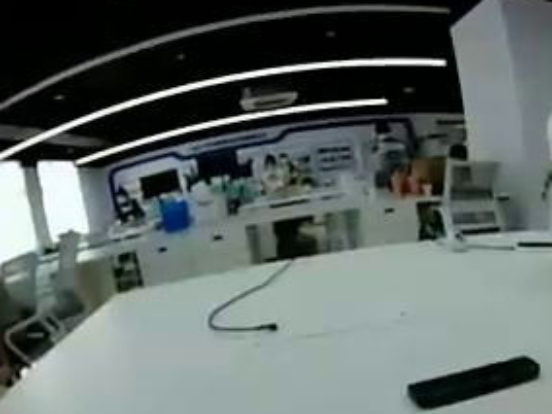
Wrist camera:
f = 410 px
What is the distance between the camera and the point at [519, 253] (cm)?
Around 86.4 cm
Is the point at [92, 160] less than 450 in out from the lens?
Yes
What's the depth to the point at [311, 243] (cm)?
Around 421.2 cm
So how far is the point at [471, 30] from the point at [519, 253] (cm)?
Around 304.4 cm
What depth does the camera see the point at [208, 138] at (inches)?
Around 215.4 in
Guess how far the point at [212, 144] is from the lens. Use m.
Around 5.421 m
